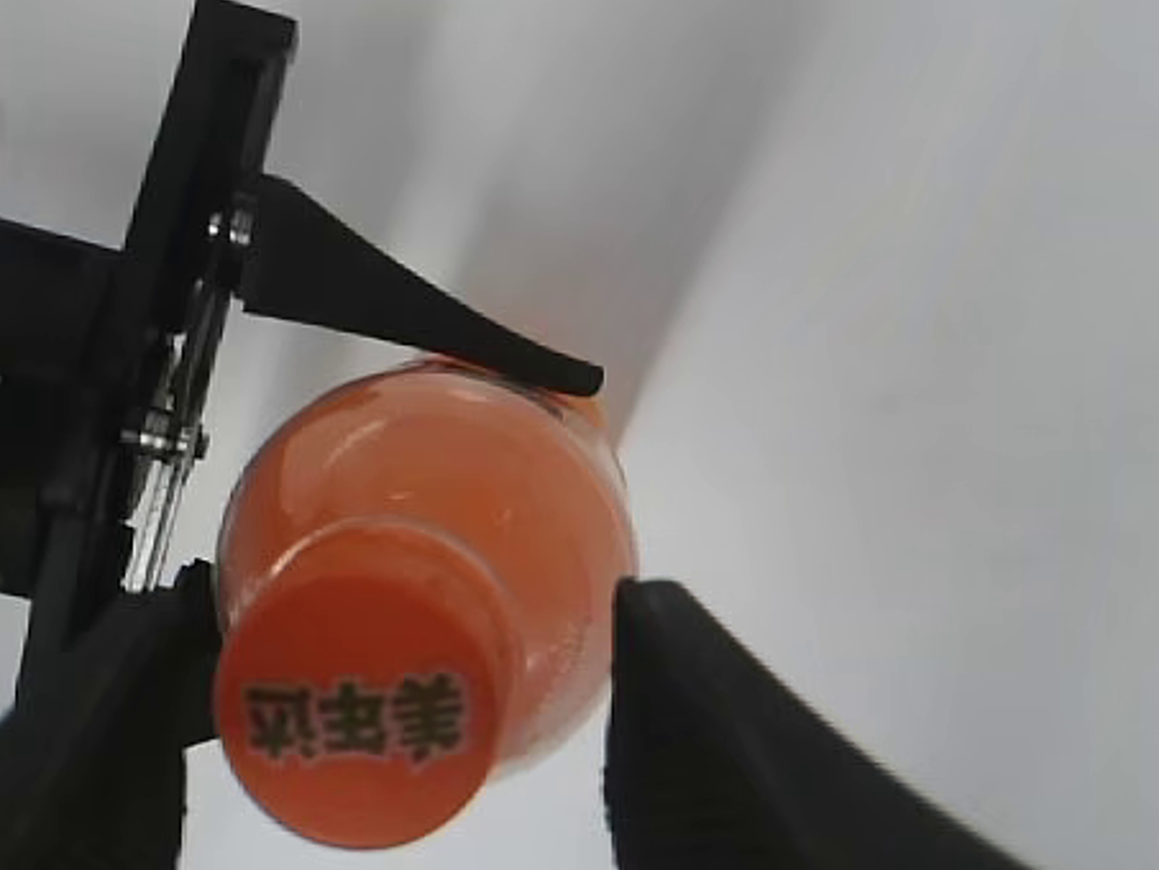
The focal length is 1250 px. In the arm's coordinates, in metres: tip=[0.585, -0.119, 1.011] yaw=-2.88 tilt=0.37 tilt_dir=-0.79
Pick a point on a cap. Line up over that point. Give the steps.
Cap: at (356, 712)
Where the gripper would land: (401, 676)
Error right in the picture ≈ -0.004 m
Error up in the picture ≈ -0.004 m
Picture right, in the arm's axes = (cos(yaw), sin(yaw)) = (cos(-2.88), sin(-2.88)) = (-0.966, -0.259)
Picture up, in the arm's axes = (-sin(yaw), cos(yaw)) = (0.259, -0.966)
Move = error right * picture right + error up * picture up = -0.004 * (-0.966, -0.259) + (-0.004) * (0.259, -0.966) = (0.003, 0.005) m
Target = tip + move = (0.585, -0.119) + (0.003, 0.005) = (0.588, -0.114) m
Distance to move = sqrt(0.003^2 + 0.005^2) = 0.006 m
Already lined up (within 0.02 m)? 0.006 < 0.02, so yes
